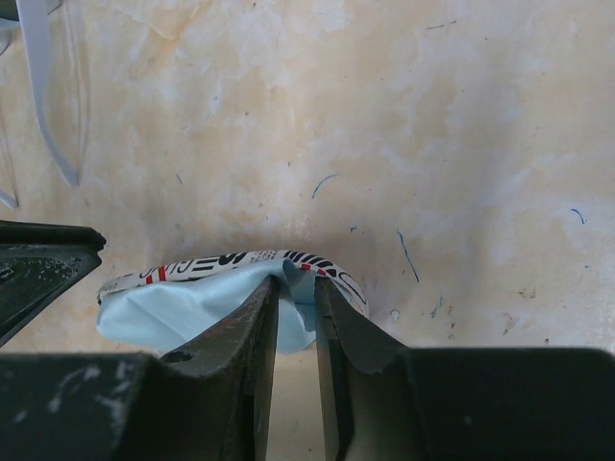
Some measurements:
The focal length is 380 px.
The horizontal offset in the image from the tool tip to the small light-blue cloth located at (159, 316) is 72 mm to the left.
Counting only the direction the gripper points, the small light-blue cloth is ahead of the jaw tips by 11 mm.
